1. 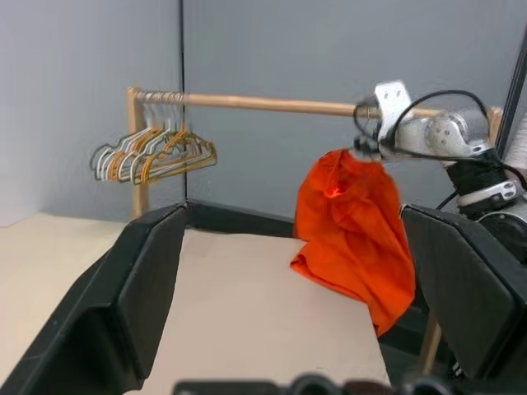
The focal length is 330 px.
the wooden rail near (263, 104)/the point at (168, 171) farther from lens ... The point at (168, 171)
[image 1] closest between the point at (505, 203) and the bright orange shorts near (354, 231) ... The point at (505, 203)
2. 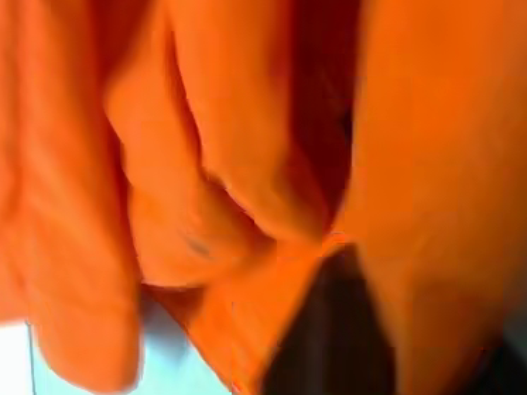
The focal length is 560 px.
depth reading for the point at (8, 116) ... 11.1 cm
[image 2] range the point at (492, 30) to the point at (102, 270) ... 8.6 cm
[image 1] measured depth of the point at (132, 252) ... 7.0 cm
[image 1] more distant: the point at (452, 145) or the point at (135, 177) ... The point at (135, 177)
